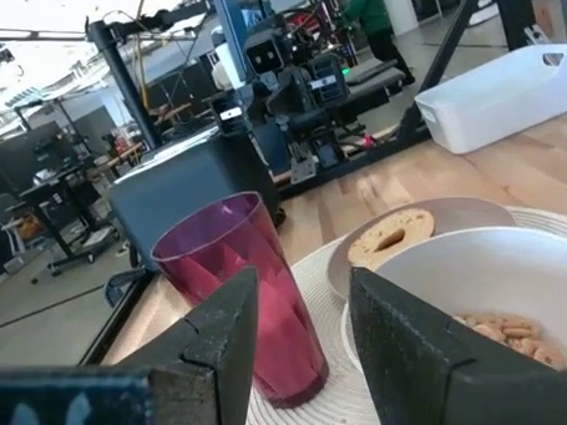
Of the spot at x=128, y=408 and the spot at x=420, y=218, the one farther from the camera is the spot at x=420, y=218.
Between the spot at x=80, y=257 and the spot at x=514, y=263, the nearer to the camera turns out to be the spot at x=514, y=263.
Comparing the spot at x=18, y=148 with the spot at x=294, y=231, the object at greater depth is the spot at x=18, y=148.
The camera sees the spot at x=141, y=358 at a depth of 6.0cm.
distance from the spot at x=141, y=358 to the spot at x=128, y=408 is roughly 2.6cm
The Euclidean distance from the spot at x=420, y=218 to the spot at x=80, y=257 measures 498.1cm.
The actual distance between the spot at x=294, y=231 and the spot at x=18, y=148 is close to 496.1cm.
